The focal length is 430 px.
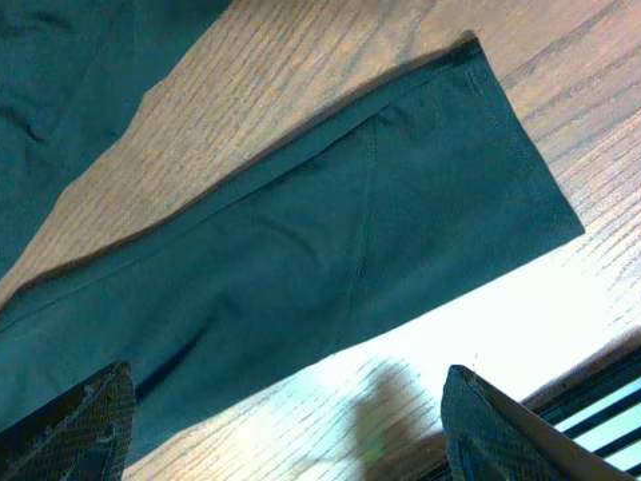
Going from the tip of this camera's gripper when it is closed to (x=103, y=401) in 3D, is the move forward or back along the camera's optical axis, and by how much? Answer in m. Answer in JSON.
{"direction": "back", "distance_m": 0.017}

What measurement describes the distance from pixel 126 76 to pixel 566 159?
26.0 cm

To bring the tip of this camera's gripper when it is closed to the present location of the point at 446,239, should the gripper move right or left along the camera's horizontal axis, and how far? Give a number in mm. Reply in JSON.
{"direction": "right", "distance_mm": 81}

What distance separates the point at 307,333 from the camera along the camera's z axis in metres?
0.29

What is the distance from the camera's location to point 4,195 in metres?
0.29

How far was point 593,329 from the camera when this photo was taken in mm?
265

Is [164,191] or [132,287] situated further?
[132,287]

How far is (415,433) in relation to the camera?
0.30 meters

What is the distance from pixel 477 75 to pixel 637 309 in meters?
0.16

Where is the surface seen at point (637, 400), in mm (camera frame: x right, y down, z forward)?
(175, 89, 253)

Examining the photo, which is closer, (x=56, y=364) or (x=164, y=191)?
(x=164, y=191)

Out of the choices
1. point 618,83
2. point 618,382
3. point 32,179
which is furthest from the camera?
point 32,179

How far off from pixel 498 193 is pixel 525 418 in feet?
0.65

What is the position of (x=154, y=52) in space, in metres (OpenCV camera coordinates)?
(-0.101, -0.113, 0.253)

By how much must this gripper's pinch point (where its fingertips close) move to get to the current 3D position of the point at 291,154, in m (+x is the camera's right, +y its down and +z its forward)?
(-0.010, -0.086, 0.164)

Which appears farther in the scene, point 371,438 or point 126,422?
point 371,438

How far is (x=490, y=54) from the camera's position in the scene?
9.21 inches

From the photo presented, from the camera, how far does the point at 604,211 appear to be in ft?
0.81

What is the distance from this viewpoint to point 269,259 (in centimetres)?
27.8

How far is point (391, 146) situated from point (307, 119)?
5.1 centimetres

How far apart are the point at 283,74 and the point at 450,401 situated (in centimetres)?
20.8

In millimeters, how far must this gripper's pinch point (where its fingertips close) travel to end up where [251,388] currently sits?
225

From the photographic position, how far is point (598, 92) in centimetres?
23.3

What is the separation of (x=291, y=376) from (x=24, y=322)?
8.27 inches

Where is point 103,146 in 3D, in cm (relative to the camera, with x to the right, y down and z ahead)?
(-14.2, -6.2, 27.3)

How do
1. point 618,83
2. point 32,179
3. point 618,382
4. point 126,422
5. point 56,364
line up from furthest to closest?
point 56,364, point 32,179, point 618,382, point 618,83, point 126,422

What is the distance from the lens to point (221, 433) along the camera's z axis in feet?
1.05
